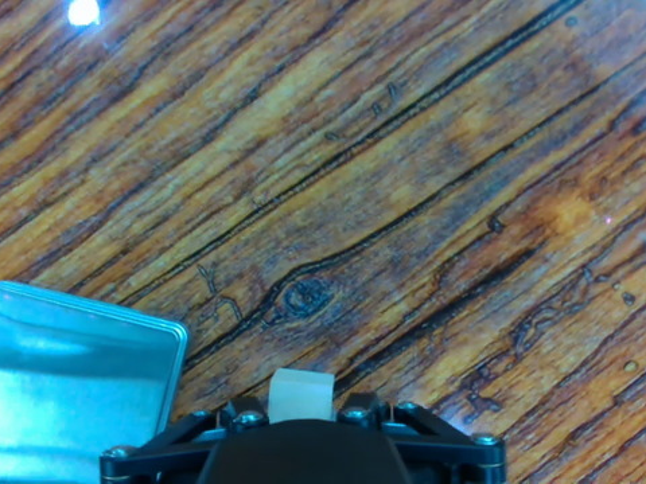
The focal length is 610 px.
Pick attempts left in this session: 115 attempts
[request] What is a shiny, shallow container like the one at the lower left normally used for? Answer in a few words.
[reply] Holding small items
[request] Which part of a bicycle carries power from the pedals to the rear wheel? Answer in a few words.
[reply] The chain
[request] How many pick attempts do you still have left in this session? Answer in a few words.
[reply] 115 attempts
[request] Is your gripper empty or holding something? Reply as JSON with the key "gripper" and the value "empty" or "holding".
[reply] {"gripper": "holding"}
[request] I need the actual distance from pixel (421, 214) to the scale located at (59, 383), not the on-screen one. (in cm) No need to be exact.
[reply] roughly 20 centimeters
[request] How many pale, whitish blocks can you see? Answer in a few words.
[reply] One block
